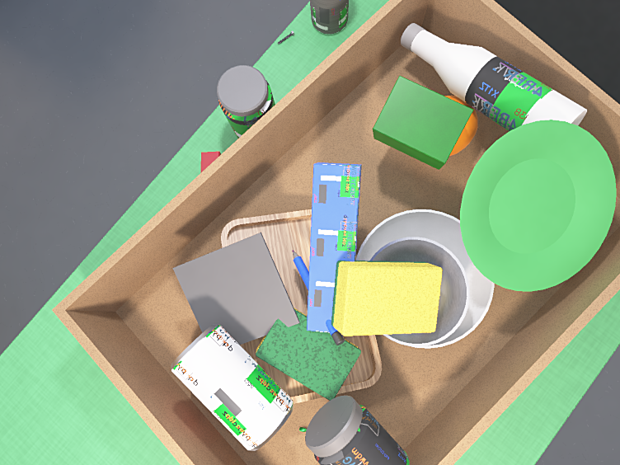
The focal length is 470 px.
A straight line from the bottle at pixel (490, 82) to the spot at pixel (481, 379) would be 13.5 inches long.
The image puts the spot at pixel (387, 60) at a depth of 26.2 inches.
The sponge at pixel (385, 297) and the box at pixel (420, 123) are 7.5 inches apart.
